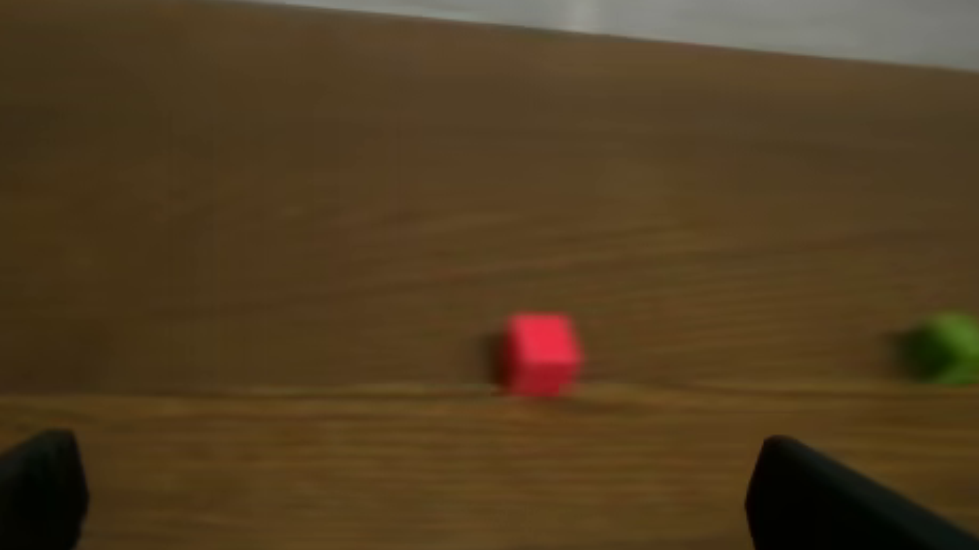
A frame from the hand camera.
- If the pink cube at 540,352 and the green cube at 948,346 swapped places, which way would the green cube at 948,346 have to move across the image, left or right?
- Left
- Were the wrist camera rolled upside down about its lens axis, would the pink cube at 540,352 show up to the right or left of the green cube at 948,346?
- Right
